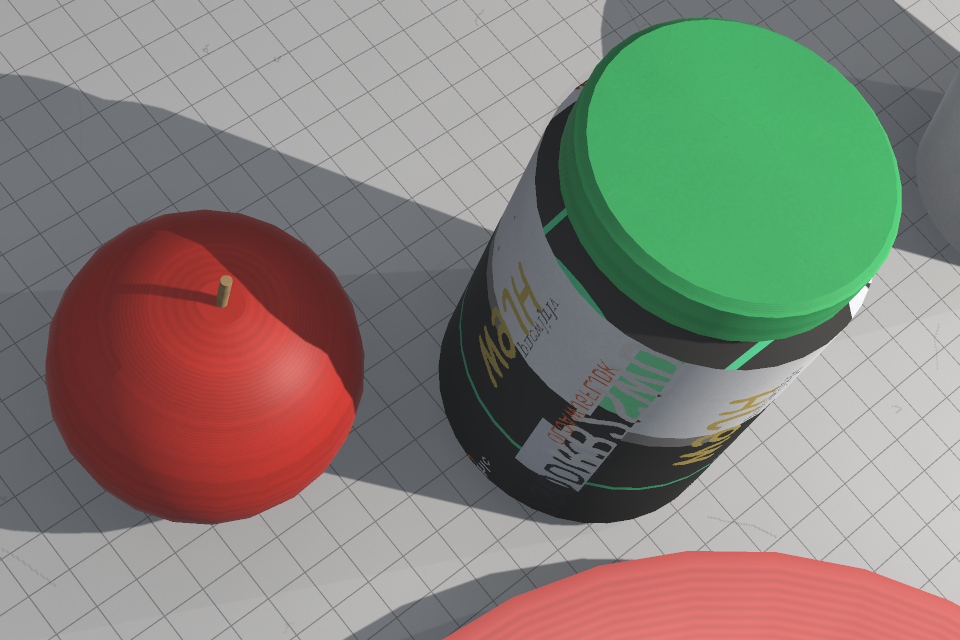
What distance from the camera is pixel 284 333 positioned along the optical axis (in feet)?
1.180

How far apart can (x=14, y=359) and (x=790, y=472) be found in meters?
0.200

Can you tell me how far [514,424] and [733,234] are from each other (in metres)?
0.085

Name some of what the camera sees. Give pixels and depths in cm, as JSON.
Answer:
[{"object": "jar", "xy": [666, 267], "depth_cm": 32.2}]

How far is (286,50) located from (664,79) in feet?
0.516

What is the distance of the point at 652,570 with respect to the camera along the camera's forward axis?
40.4 cm

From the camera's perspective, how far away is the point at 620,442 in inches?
14.77

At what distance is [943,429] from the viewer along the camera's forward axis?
18.28 inches

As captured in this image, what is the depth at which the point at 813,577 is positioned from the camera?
0.413 m

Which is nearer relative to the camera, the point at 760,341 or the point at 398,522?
the point at 760,341

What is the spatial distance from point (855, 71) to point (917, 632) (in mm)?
180

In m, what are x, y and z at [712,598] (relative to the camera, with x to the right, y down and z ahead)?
(0.056, 0.067, 0.407)

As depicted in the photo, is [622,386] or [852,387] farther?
[852,387]

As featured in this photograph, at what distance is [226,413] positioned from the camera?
0.353 meters

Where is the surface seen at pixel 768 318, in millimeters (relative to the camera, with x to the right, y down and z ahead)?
(55, 0, 326)

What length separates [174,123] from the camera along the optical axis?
1.475 ft

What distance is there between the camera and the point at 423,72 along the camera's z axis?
1.560 ft

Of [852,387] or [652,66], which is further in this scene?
[852,387]
